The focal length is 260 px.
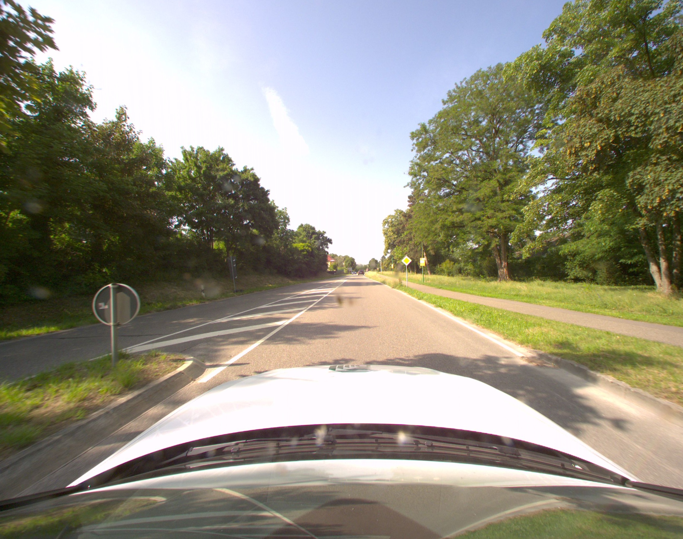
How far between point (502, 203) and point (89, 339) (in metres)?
27.9

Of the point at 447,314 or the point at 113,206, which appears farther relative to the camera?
the point at 113,206

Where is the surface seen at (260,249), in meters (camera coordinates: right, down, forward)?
(-11.25, -2.37, 33.59)

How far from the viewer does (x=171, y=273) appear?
64.5 ft

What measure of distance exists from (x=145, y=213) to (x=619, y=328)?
19.8 m

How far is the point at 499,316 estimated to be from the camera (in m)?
7.78

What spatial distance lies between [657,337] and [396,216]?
69815 millimetres

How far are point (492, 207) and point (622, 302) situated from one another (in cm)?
1386

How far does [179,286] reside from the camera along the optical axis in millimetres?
18588

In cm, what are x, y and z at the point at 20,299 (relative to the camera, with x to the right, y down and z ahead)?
(-1295, 124, 1015)

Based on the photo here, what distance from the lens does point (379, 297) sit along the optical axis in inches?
581

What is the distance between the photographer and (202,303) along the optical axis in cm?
1447

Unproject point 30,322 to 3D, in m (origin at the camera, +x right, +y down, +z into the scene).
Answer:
(-11.50, 1.95, 9.31)

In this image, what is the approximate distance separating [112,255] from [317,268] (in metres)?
44.9

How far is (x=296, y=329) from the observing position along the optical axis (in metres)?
6.88

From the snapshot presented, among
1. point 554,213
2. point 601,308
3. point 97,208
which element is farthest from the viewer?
point 97,208

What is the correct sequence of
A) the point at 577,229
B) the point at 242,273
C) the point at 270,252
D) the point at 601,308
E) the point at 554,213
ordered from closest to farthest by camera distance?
the point at 601,308
the point at 554,213
the point at 577,229
the point at 242,273
the point at 270,252

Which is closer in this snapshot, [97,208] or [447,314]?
[447,314]

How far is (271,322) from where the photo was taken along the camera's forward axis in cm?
774

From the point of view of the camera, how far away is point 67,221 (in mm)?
11093

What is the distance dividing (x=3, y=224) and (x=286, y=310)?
1051 cm

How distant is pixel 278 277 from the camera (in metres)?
37.1

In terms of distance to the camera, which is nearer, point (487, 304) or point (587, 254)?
point (487, 304)
